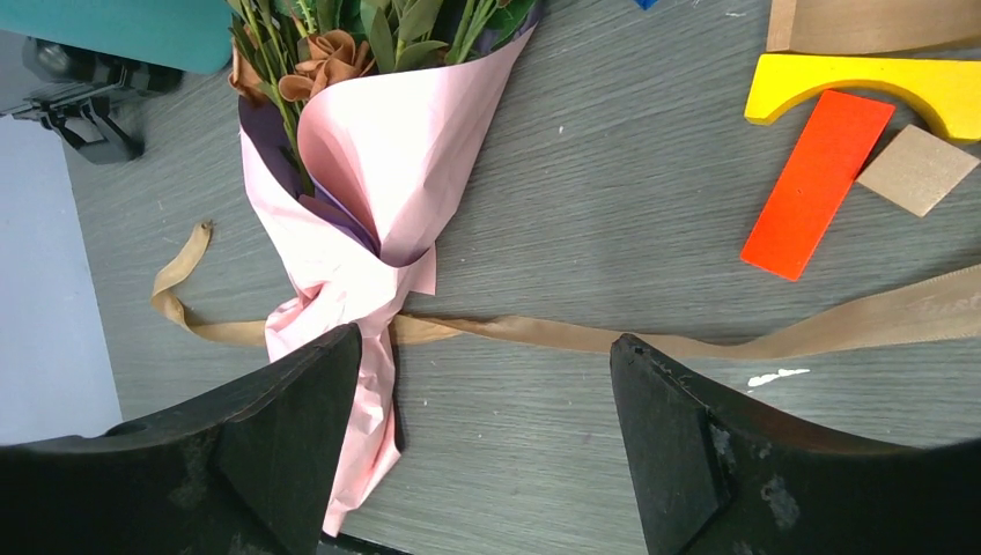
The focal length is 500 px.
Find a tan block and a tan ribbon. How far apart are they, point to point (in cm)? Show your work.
Tan block: at (921, 167), depth ≈ 17.6 cm
Tan ribbon: at (921, 312), depth ≈ 18.9 cm
Gap across the image ≈ 5.4 cm
Depth gap = 18.9 - 17.6 = 1.3 cm
Straight-line distance = sqrt(gap across the image^2 + depth gap^2) = sqrt(5.4^2 + 1.3^2) = 5.6 cm
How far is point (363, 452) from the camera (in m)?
0.364
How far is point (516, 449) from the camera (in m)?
0.325
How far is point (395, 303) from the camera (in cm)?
29.6
